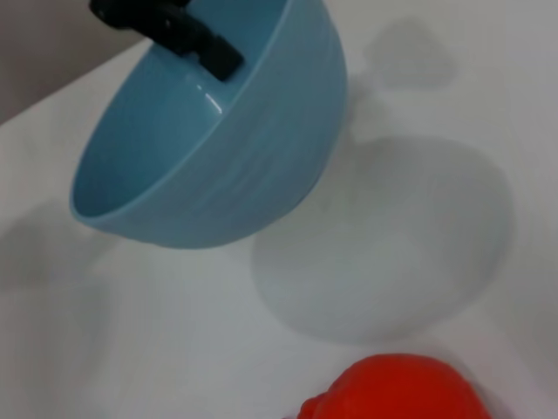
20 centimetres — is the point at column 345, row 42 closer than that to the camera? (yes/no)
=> No
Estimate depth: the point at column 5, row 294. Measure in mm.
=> The depth is 429 millimetres.
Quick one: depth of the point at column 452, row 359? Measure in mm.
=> 256 millimetres, roughly.
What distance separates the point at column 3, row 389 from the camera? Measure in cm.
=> The camera is 36.9 centimetres from the point at column 3, row 389.
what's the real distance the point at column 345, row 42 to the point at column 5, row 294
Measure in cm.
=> Just about 33.8 centimetres.
